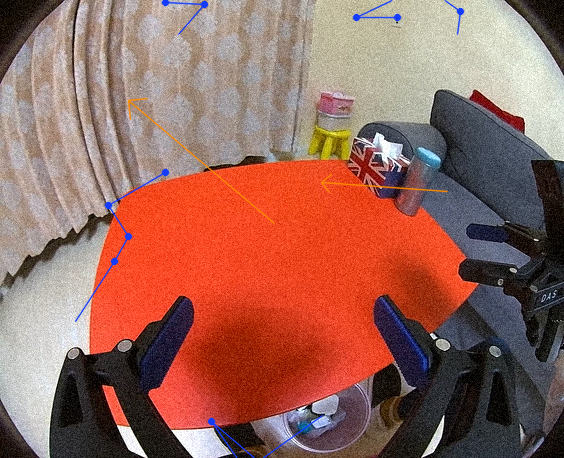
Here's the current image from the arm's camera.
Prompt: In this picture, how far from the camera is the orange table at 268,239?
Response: 0.368 m

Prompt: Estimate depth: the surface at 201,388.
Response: 0.193 m

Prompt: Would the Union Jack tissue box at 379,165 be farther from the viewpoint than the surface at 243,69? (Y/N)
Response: N

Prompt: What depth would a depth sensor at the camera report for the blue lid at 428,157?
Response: 0.357 m

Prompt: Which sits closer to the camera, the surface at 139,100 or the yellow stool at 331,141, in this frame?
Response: the surface at 139,100

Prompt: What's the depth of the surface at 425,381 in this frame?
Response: 0.053 m

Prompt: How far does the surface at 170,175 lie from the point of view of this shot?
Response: 1.063 m

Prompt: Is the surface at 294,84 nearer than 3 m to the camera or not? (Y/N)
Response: Y

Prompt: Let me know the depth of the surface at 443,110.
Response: 0.696 m

